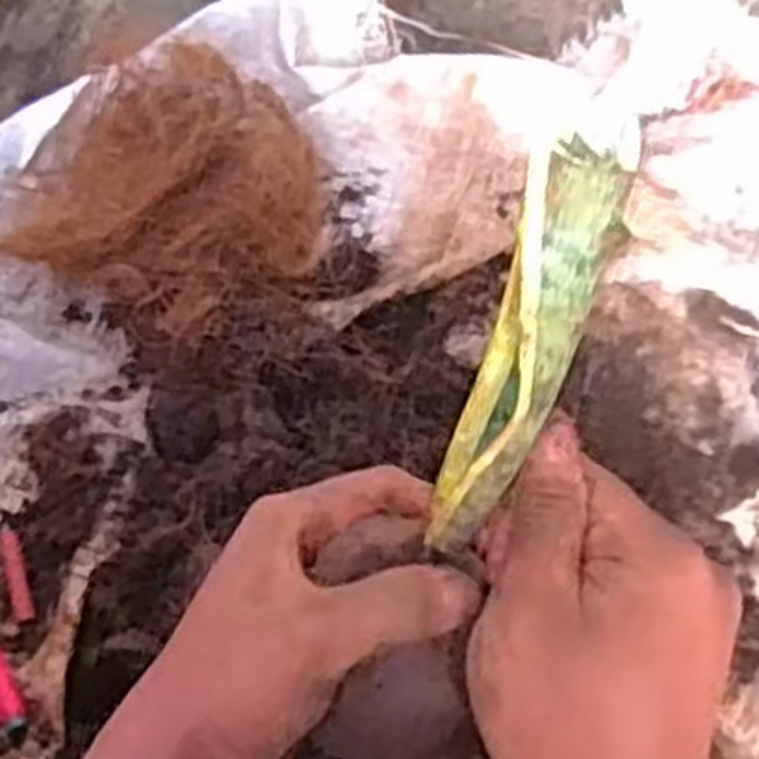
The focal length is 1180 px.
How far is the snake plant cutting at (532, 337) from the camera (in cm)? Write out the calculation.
Edges: (596, 128), (473, 543)
True span ≈ 12.4 cm
Span in pixels = √((596 − 473)² + (543 − 128)²) = 433 px
Depth = focal length × true span ÷ span in pixels = 1180 × 12.4 ÷ 433 = 33.8 cm
